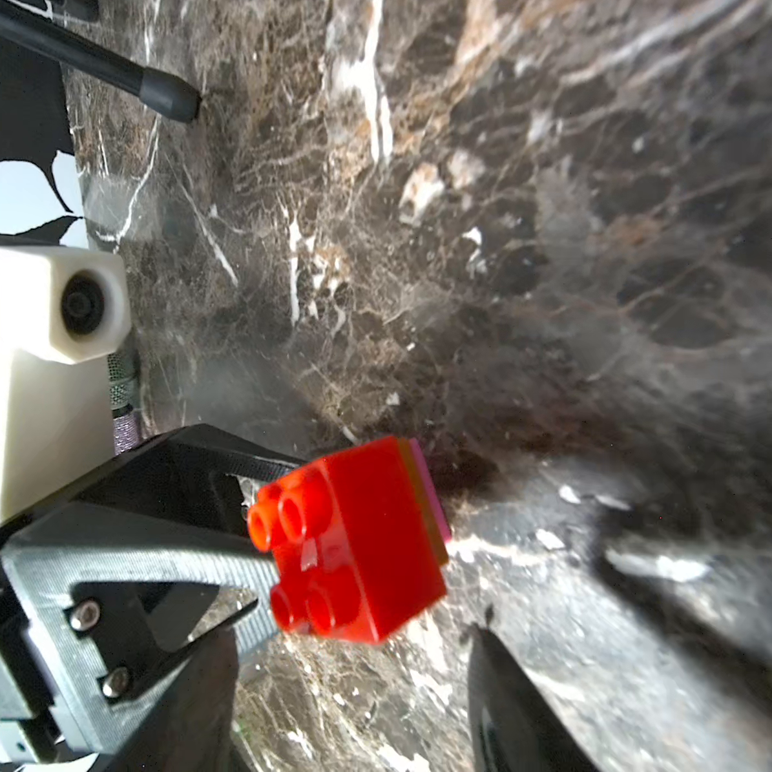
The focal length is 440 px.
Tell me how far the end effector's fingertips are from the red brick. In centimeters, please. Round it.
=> 2 centimeters
